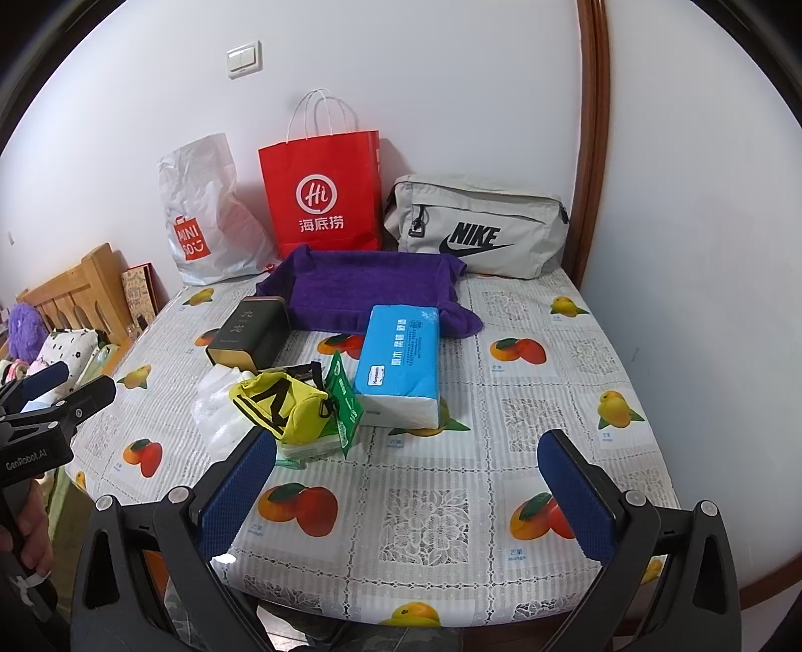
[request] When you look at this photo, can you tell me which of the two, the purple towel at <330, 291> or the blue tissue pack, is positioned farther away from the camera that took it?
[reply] I think the purple towel.
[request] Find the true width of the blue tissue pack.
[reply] The blue tissue pack: about 8.4 centimetres.
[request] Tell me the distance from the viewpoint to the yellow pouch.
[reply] The depth is 29.2 centimetres.
